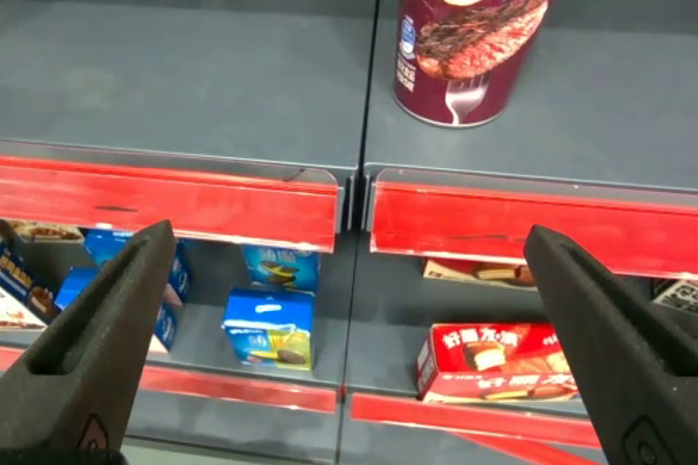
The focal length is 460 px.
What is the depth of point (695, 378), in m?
0.075
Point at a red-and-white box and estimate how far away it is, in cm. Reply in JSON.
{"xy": [485, 362], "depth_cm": 50.7}
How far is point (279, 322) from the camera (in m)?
0.510
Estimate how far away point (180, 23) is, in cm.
32.8
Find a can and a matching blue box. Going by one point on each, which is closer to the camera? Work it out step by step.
Can: at (464, 37), depth ≈ 22.7 cm
Matching blue box: at (268, 317), depth ≈ 51.4 cm
Depths: 22.7 < 51.4
Answer: can
